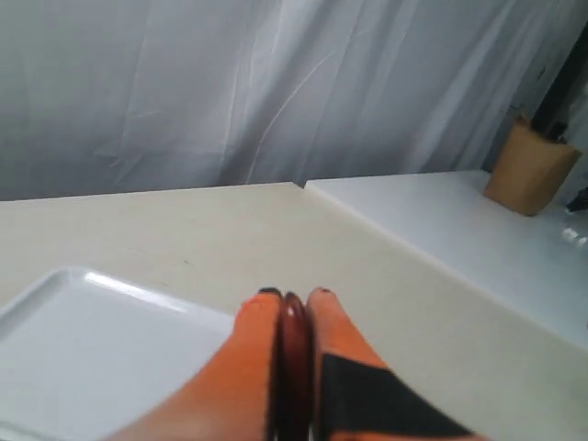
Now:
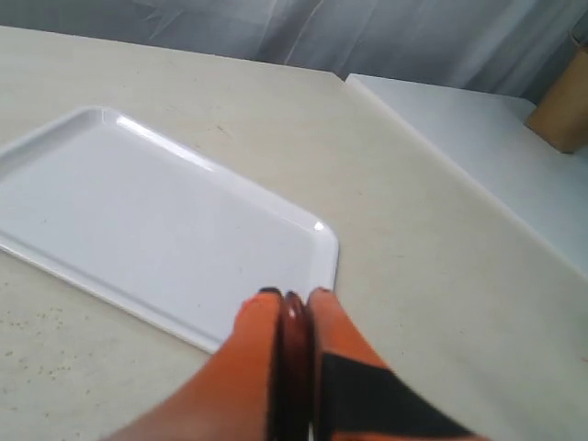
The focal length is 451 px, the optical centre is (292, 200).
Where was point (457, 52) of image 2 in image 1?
[406, 142]
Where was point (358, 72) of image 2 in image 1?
[315, 177]
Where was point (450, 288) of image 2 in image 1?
[428, 381]
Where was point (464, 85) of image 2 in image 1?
[420, 169]
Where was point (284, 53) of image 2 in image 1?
[244, 174]
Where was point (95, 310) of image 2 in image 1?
out of view
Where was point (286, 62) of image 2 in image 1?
[247, 181]
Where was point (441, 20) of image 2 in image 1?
[383, 119]
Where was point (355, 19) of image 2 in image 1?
[304, 132]
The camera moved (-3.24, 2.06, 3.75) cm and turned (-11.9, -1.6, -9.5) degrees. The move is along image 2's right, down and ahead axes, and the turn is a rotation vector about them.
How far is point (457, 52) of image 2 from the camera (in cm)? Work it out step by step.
Match in image 1: (406, 142)
Lens distortion: small
With the camera's turn undone = (406, 142) rotated by (11.9, 1.6, 9.5) degrees = (442, 65)
Shift in x = 442 - 457 = -15 px
Pixels from centre = 442 - 292 = 150 px
Depth = (focal length * move right - pixels from centre * move ahead) / shift = (451 * (-3.24) - 150 * 3.75) / (-15) = (-1461.24 - 562.5) / (-15) = -2023.74 / (-15) = 134.9 cm
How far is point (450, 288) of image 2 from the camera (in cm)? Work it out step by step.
Match in image 1: (428, 381)
Lens distortion: small
With the camera's turn undone = (428, 381) rotated by (11.9, 1.6, 9.5) degrees = (410, 300)
Shift in x = 410 - 450 = -40 px
Pixels from centre = 410 - 292 = 118 px
Depth = (focal length * move right - pixels from centre * move ahead) / shift = (451 * (-3.24) - 118 * 3.75) / (-40) = (-1461.24 - 442.5) / (-40) = -1903.74 / (-40) = 47.6 cm
